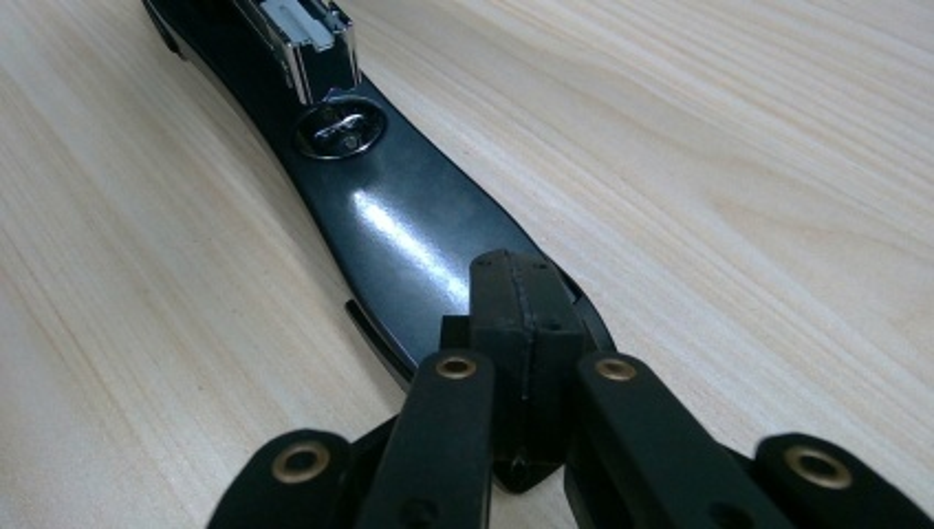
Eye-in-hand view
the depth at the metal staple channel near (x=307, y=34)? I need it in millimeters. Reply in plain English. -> Looking through the camera, the metal staple channel near (x=307, y=34) is about 121mm away.
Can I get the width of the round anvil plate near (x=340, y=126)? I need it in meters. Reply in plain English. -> In reality, the round anvil plate near (x=340, y=126) is 0.025m wide.
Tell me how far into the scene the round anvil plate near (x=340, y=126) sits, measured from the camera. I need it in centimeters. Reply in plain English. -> From the viewpoint of this photo, the round anvil plate near (x=340, y=126) is 14.1cm away.
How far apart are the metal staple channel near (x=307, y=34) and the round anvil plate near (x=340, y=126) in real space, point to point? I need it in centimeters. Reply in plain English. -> From the metal staple channel near (x=307, y=34) to the round anvil plate near (x=340, y=126) it is 2.7cm.
